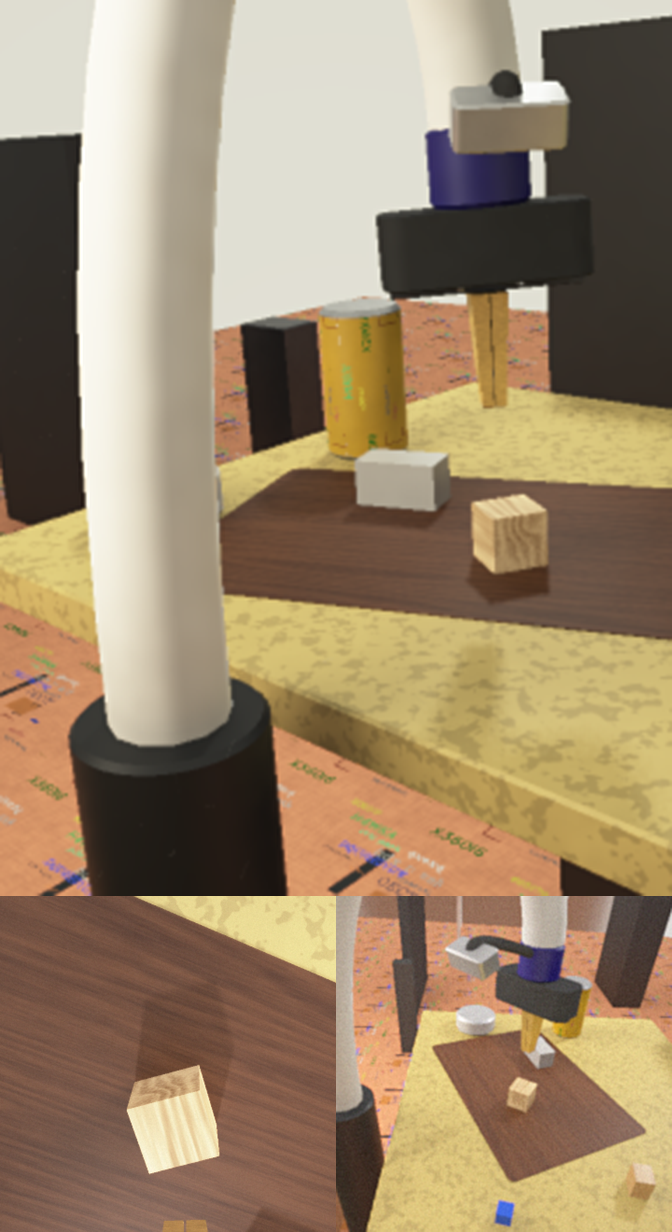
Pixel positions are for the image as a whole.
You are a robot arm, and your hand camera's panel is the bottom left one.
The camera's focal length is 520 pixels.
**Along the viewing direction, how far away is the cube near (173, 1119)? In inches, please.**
9.4 in

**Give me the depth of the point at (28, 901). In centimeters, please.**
24.2 cm

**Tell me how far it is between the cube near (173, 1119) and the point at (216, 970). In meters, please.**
0.074 m

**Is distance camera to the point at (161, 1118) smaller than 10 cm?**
No

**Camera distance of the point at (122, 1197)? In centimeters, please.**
29.2 cm

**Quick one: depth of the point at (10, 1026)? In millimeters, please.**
262 mm

